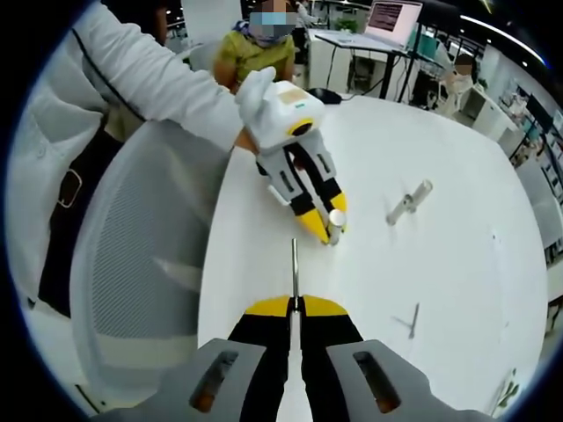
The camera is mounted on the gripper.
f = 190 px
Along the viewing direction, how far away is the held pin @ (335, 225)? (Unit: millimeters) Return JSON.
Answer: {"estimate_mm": 190}
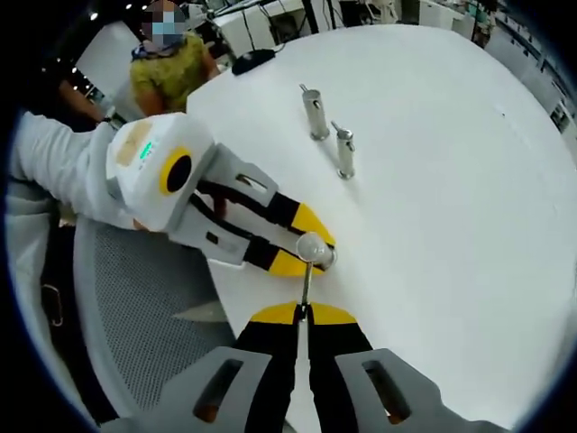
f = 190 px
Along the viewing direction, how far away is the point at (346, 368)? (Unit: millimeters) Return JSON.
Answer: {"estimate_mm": 47}
